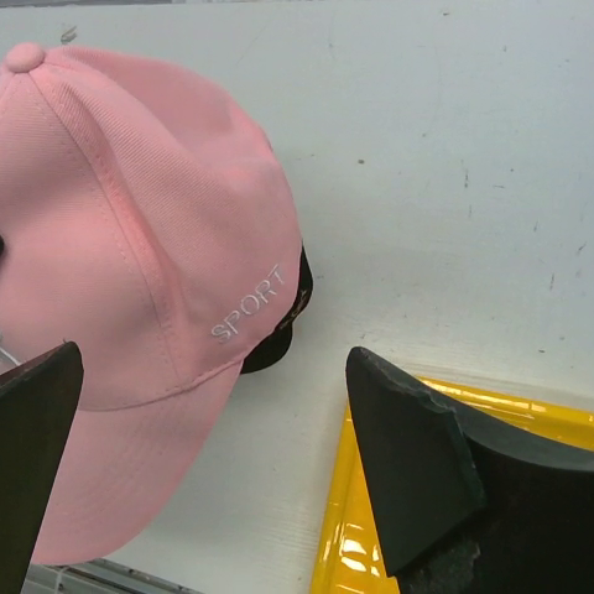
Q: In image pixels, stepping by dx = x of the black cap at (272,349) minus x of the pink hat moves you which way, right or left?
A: Right
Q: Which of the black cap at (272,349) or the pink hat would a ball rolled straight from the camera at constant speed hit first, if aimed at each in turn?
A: The pink hat
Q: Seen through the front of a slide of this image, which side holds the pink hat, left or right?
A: Left
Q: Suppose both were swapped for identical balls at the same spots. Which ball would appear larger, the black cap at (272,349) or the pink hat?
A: The pink hat
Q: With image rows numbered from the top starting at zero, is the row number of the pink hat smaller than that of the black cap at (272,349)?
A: Yes
